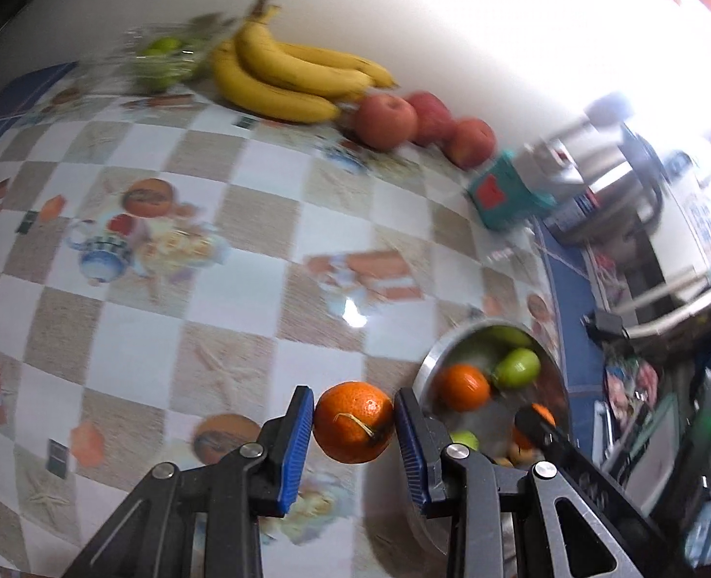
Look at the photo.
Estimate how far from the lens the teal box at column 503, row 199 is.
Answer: The teal box at column 503, row 199 sits about 32.4 centimetres away.
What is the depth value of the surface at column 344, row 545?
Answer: 15.5 centimetres.
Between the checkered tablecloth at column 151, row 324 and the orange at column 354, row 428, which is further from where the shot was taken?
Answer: the checkered tablecloth
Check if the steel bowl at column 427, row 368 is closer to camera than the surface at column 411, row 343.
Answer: Yes.
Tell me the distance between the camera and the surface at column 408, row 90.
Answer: The depth is 36.7 centimetres.
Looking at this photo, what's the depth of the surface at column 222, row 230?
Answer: Roughly 21.5 centimetres.
